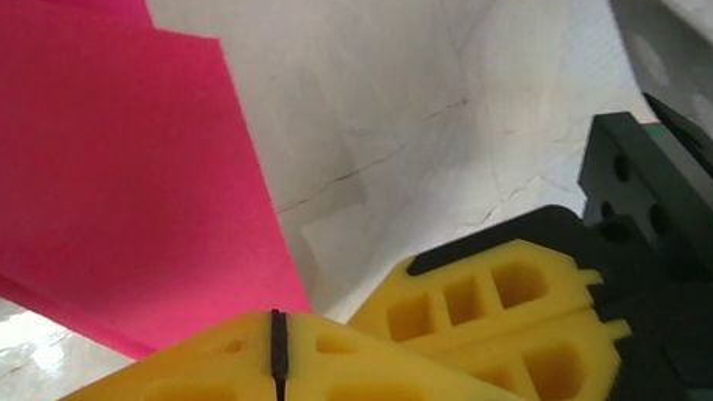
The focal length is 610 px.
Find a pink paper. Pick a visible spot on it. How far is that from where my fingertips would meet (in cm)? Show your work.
Where the fingertips would meet: pixel (280, 347), depth ~ 9.3 cm
Pink paper: pixel (67, 156), depth ~ 9.2 cm
Forward = object depth - fingertip depth = 9.2 - 9.3 = -0.1 cm
Right of the fingertips ~ -3.2 cm
Down from the fingertips ~ -2.9 cm
Straight-line distance = sqrt(forward**2 + right**2 + down**2) = sqrt((-0.1)**2 + (-3.2)**2 + (-2.9)**2) = 4.3 cm
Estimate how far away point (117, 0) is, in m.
0.100
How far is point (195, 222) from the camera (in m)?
0.115
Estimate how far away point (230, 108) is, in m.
0.119
